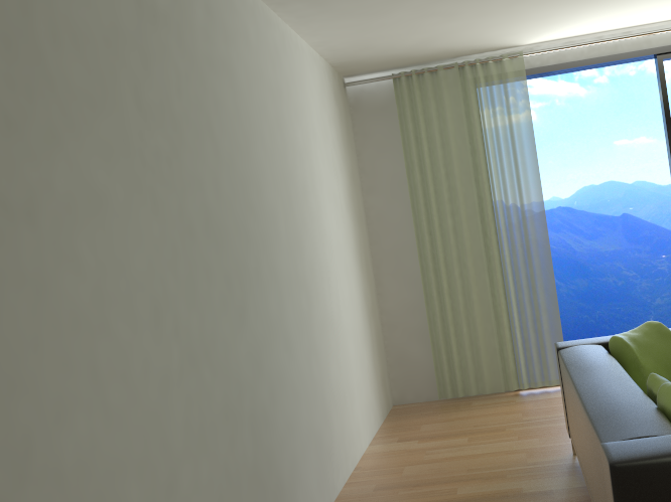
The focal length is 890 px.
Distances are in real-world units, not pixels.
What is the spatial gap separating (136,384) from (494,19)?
13.4 ft

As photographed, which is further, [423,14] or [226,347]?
[423,14]

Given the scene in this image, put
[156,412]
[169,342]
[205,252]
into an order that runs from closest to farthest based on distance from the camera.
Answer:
[156,412] < [169,342] < [205,252]

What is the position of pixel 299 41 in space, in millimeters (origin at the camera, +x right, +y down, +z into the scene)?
(-217, -1283, 5512)

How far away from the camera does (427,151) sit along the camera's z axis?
6908 millimetres

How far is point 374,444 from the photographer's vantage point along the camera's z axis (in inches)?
230

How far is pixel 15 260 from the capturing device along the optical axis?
6.59ft

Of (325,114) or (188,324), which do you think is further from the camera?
(325,114)

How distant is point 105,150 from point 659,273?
1141 cm

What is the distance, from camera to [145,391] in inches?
101

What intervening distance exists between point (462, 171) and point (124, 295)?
467 centimetres

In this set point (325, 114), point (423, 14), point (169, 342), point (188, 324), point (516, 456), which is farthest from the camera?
point (325, 114)

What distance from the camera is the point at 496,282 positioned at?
22.4 feet

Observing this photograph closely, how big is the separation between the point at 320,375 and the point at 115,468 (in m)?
2.49

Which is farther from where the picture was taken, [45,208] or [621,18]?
[621,18]

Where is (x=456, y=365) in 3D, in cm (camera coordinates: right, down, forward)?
(94, 89, 689)

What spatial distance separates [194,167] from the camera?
327 cm

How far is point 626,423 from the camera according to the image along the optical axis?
9.03 ft

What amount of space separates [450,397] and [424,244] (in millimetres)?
1211

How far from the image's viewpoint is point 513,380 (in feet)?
22.4

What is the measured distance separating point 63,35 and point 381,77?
15.5ft

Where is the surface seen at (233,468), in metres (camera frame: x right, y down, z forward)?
(-0.36, 0.78, 3.20)

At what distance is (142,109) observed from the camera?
286 cm
